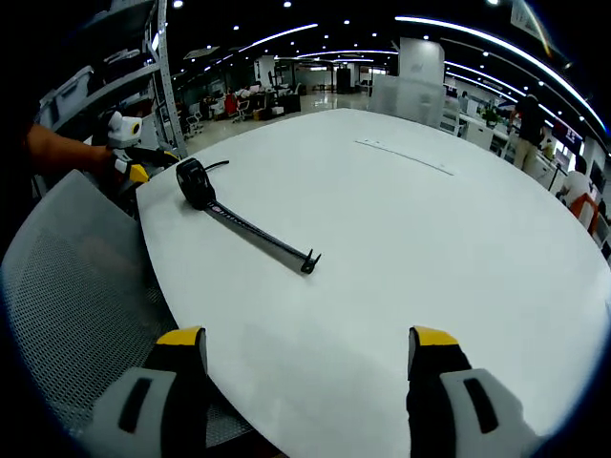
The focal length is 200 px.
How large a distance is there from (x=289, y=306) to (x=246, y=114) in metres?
5.290

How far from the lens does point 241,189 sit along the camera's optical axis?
1.233 ft

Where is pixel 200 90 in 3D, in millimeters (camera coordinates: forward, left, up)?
(4299, 3286, 4443)

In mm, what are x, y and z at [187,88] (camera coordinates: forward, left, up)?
(4080, 3703, 4512)

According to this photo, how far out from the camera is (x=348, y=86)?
4.938m

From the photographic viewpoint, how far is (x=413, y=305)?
186 millimetres

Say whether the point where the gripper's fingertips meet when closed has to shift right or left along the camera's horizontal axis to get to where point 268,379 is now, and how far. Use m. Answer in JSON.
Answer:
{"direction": "left", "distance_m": 0.039}

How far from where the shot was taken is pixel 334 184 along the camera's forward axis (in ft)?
1.202

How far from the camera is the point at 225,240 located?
272mm

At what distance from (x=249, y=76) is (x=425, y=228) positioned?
22.108ft

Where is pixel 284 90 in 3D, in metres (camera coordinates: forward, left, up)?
(4.044, 0.615, 3.619)

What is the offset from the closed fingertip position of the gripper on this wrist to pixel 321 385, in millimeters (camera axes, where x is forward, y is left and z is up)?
(12, -7, -67)

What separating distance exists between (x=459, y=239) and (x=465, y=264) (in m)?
0.050

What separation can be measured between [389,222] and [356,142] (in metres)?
0.373

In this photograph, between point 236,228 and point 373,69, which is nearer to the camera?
point 236,228

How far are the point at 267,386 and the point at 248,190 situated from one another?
329 millimetres

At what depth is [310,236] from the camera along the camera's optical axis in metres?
0.270

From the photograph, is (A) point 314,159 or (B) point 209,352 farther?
(A) point 314,159

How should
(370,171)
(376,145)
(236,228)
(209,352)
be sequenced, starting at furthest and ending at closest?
(376,145) > (370,171) > (236,228) > (209,352)

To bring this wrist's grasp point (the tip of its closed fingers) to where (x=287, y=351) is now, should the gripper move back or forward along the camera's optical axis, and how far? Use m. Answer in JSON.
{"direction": "forward", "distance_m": 0.037}

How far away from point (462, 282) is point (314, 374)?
0.672 ft

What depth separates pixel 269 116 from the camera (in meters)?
4.110

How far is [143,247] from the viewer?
0.934 feet

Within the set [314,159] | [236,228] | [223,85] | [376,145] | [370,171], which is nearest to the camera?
[236,228]

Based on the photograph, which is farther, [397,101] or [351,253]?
[397,101]

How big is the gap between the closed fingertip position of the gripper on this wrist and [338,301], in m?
0.078

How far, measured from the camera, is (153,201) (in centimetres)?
38.8
